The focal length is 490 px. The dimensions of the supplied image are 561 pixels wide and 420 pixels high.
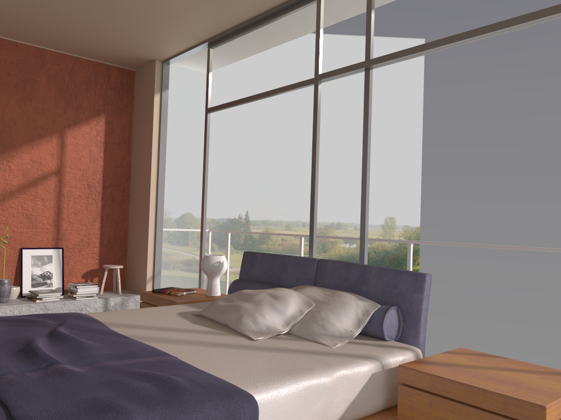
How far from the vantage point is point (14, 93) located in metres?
5.45

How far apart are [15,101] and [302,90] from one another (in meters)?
18.6

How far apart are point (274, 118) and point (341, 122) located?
3.19 metres

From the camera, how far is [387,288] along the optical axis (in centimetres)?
285

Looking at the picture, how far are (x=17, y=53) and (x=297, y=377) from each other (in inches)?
206

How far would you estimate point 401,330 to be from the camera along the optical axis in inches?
107

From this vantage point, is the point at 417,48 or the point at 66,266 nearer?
the point at 417,48

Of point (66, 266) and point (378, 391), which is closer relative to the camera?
point (378, 391)

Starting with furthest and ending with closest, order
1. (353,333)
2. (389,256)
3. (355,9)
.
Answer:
(389,256) > (355,9) > (353,333)

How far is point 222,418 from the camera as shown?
164cm

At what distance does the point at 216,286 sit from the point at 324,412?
2.17m

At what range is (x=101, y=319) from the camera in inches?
116

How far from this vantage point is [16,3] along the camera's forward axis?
14.8ft

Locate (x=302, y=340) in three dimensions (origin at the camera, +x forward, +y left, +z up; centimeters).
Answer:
(258, -11, -70)

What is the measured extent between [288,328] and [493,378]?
1074 millimetres

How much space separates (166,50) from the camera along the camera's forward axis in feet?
18.4

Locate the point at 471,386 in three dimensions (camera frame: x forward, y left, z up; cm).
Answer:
(195, -76, -71)

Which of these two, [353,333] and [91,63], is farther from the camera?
[91,63]

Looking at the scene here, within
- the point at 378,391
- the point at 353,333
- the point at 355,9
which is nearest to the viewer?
the point at 378,391

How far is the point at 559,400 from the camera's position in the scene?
182 cm

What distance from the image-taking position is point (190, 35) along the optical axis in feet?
16.9

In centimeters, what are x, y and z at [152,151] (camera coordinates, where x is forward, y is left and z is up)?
(594, 156, 72)

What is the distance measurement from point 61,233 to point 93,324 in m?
3.46
